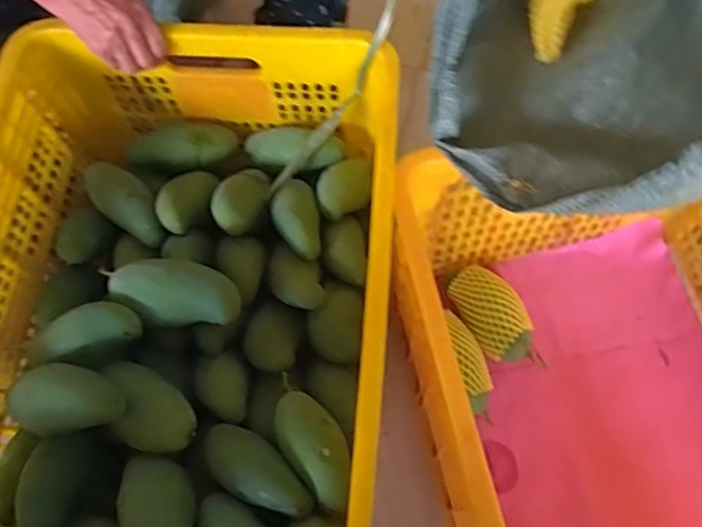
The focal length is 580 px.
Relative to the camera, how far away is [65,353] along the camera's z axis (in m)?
0.563

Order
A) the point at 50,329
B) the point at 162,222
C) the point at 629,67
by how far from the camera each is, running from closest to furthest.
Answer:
the point at 629,67 < the point at 50,329 < the point at 162,222

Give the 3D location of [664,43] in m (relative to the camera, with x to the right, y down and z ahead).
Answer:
(0.211, -0.147, 0.404)

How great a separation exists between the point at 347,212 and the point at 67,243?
0.322 metres

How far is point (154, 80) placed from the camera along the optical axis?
0.711 metres

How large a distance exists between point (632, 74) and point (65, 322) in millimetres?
532

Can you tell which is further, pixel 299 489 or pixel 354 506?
pixel 299 489

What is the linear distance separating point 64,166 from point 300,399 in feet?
1.410

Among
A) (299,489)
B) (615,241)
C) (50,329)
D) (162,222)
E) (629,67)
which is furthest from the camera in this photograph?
(615,241)

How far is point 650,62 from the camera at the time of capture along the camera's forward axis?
0.392 metres

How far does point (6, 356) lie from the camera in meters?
0.634

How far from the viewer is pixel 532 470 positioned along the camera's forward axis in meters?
0.725

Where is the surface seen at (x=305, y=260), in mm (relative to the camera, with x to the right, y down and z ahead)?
(-50, -2, 653)

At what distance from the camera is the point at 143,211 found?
671 millimetres

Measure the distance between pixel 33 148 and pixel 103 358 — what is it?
0.261 m

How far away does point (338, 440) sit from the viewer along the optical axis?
532 mm

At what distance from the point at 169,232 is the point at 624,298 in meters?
0.621

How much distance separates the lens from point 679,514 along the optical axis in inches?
27.67

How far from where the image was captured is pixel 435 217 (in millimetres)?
677

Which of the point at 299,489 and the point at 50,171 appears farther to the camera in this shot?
the point at 50,171

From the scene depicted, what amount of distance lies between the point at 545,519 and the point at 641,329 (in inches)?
11.78

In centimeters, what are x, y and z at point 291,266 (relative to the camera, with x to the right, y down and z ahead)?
(-6.6, 0.5, 64.9)

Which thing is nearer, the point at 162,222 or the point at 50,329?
the point at 50,329
